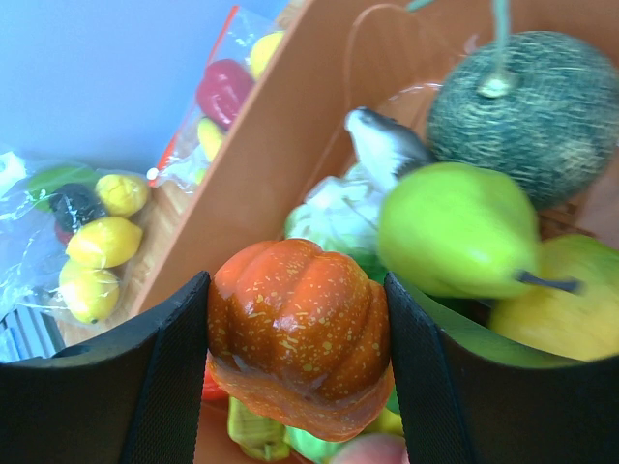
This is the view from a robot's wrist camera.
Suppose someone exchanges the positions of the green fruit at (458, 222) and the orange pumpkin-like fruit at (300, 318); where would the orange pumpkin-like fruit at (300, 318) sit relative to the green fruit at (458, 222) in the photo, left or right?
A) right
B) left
A
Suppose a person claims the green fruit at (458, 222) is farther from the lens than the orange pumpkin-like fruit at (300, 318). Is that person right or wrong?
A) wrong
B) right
B
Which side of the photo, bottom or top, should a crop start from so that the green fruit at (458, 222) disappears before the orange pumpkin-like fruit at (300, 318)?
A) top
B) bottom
A
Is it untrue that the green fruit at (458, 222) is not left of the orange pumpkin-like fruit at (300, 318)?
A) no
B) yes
A
